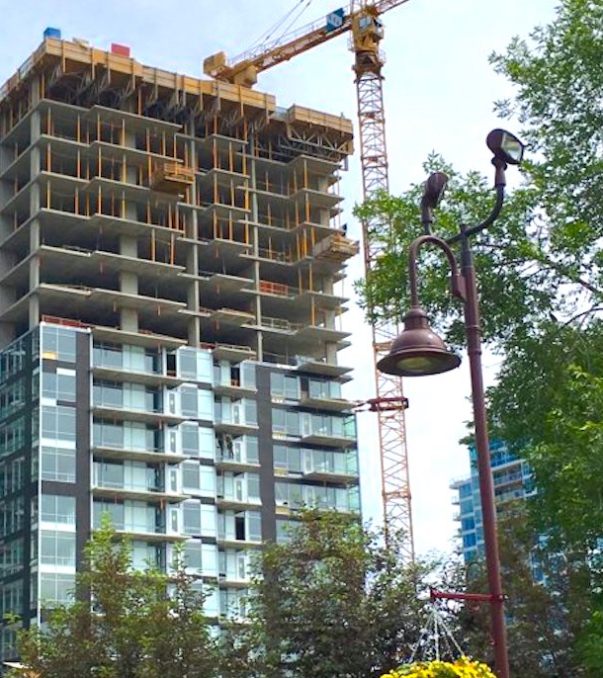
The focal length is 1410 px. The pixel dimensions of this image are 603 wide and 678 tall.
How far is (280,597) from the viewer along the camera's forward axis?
28486mm

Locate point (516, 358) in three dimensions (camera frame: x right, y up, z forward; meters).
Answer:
(4.42, -0.38, 29.81)

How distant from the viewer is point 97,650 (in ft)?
83.7

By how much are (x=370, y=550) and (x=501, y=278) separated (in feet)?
20.5

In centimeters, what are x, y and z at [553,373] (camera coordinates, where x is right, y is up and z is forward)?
(501, -67, 2893)

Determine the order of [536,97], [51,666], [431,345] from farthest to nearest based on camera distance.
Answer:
[536,97], [51,666], [431,345]

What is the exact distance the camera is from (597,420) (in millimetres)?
26141

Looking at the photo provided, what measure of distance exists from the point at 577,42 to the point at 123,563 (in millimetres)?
13892

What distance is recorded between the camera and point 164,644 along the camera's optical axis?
2591cm

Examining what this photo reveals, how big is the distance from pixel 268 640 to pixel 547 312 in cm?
875

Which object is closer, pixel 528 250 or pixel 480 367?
pixel 480 367

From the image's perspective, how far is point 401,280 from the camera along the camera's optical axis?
31.4m

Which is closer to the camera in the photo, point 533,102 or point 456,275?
point 456,275

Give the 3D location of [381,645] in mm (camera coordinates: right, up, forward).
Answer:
(1485, -5818, 27419)

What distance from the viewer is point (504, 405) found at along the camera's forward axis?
2989cm

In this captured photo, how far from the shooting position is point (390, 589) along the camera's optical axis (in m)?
28.4

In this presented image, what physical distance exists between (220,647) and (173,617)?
4.67 feet

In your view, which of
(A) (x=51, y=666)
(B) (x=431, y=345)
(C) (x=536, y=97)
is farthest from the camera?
(C) (x=536, y=97)

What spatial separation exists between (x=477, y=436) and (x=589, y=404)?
1158 cm

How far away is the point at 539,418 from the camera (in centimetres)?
2896

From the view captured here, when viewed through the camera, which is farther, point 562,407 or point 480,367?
point 562,407

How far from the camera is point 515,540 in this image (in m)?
32.5

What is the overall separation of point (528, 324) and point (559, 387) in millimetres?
1636
